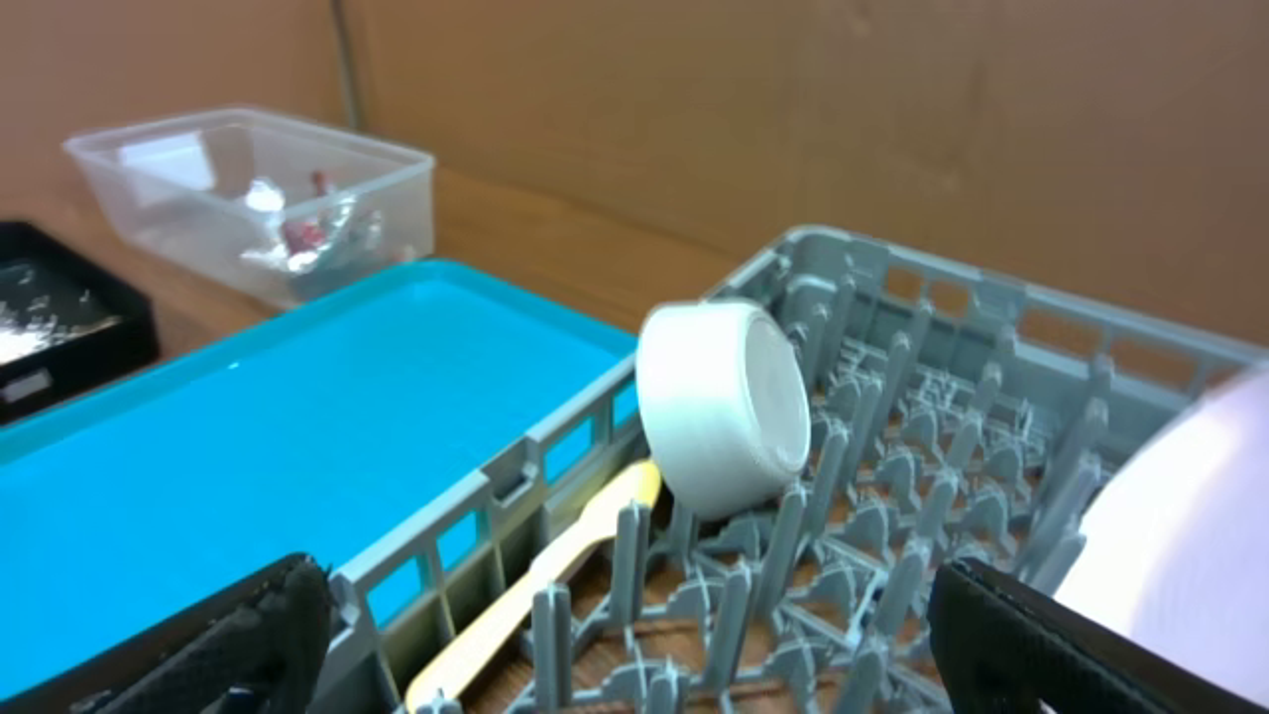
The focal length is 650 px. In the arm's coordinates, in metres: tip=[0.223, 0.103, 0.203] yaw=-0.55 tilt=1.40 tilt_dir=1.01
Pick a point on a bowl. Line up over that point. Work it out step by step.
Bowl: at (724, 405)
Spot straight below the gripper: below the picture
Gap right in the picture: about 0.049 m
Gap up in the picture: about 0.166 m
Picture right, in the arm's axes = (cos(yaw), sin(yaw)) = (cos(-0.55), sin(-0.55)) = (0.853, -0.523)
Picture up, in the arm's axes = (-sin(yaw), cos(yaw)) = (0.523, 0.853)
Move = gap right * picture right + gap up * picture up = 0.049 * (0.853, -0.523) + 0.166 * (0.523, 0.853) = (0.129, 0.116) m
Goal = tip + move = (0.223, 0.103) + (0.129, 0.116) = (0.352, 0.219) m
Distance to move = sqrt(0.129^2 + 0.116^2) = 0.173 m
Lined up already (within 0.02 m)? 0.173 >= 0.02, so no
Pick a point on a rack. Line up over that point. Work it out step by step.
Rack: at (853, 268)
Spot straight below the gripper: below the picture
Gap right in the picture: about 0.179 m
Gap up in the picture: about 0.385 m
Picture right, in the arm's axes = (cos(yaw), sin(yaw)) = (cos(-0.55), sin(-0.55)) = (0.853, -0.523)
Picture up, in the arm's axes = (-sin(yaw), cos(yaw)) = (0.523, 0.853)
Move = gap right * picture right + gap up * picture up = 0.179 * (0.853, -0.523) + 0.385 * (0.523, 0.853) = (0.354, 0.235) m
Goal = tip + move = (0.223, 0.103) + (0.354, 0.235) = (0.577, 0.338) m
Distance to move = sqrt(0.354^2 + 0.235^2) = 0.425 m
Lined up already (within 0.02 m)? 0.425 >= 0.02, so no
